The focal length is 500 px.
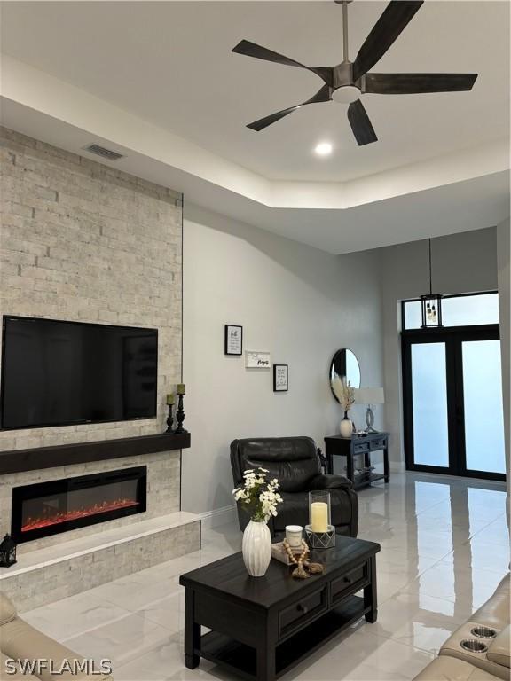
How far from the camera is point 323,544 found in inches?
119

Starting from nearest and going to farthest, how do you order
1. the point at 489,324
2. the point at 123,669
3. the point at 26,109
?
the point at 123,669
the point at 26,109
the point at 489,324

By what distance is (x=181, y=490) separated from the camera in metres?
4.78

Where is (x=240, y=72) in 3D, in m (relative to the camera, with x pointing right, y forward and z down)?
(-0.10, 3.38, -1.80)

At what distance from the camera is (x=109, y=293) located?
4.21 metres

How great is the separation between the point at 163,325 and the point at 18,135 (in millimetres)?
1899

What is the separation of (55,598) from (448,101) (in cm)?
447

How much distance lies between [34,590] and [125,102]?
3.46 meters

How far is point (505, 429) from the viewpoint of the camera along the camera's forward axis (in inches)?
229

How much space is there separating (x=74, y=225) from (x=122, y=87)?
1.10 meters

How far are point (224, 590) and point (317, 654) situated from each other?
73 centimetres

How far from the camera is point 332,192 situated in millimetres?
5324

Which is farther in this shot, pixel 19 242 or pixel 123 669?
pixel 19 242

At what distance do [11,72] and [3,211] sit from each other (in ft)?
2.95

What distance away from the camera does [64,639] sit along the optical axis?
2.87 meters

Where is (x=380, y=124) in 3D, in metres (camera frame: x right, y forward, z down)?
(1.01, 4.07, -1.75)

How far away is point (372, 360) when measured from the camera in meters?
7.98

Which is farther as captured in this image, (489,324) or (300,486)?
(489,324)

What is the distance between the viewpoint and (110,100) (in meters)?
3.72

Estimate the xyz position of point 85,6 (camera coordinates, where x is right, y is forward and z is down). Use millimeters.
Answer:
(-938, 2779, -1845)

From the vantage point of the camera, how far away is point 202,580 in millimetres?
2586

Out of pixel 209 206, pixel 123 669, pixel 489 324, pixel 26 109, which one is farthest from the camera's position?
pixel 489 324
